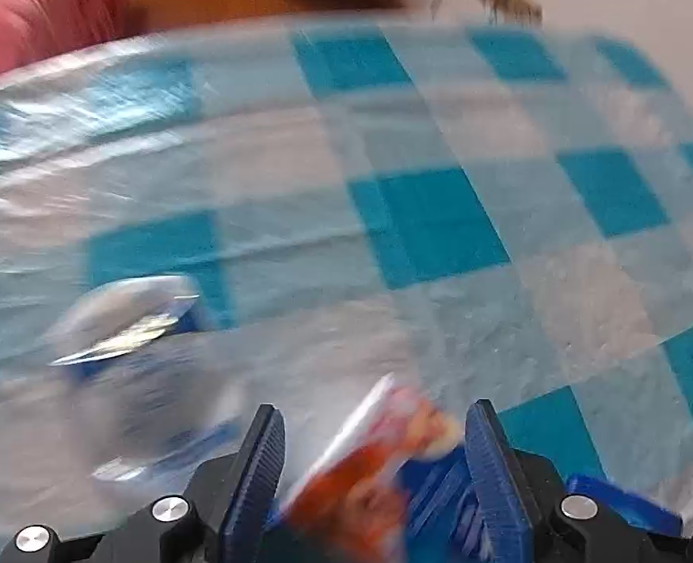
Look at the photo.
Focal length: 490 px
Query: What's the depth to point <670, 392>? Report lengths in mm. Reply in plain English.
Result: Estimated at 179 millimeters.
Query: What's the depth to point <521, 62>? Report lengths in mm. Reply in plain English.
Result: Estimated at 283 millimeters.
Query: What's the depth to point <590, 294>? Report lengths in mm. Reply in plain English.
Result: Estimated at 199 millimeters.
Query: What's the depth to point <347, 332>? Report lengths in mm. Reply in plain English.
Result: Estimated at 179 millimeters.
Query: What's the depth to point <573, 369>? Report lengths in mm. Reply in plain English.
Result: Estimated at 180 millimeters.
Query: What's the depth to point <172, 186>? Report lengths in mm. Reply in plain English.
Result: Estimated at 204 millimeters.
